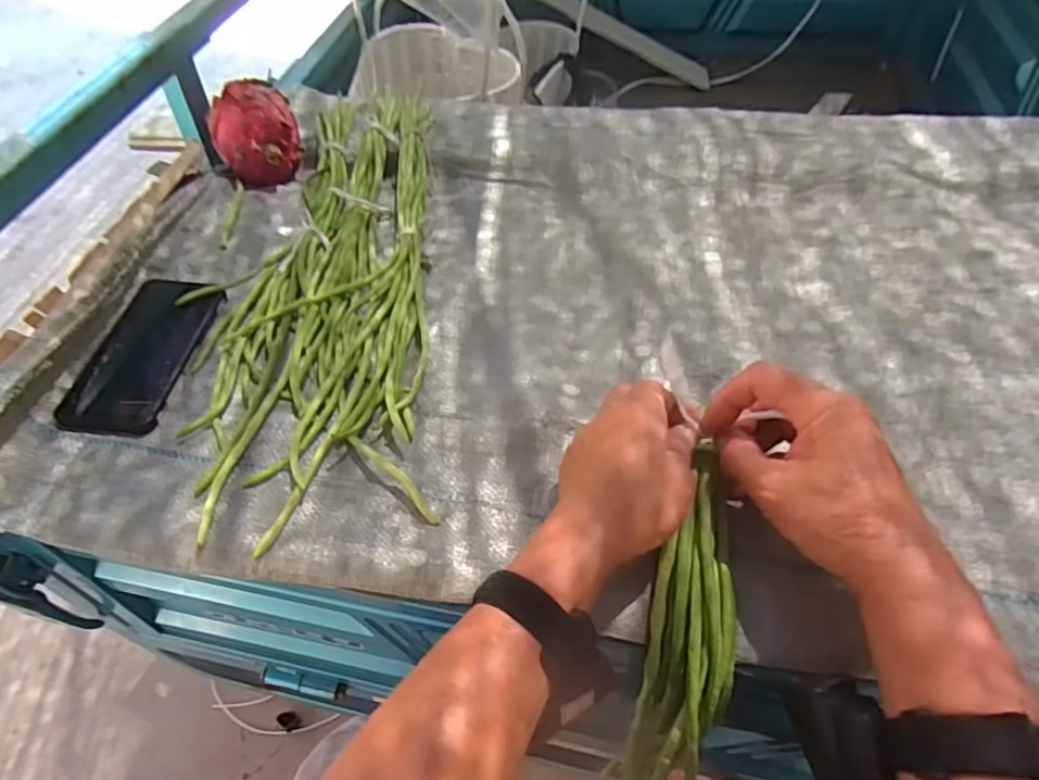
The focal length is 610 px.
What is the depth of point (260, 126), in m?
0.642
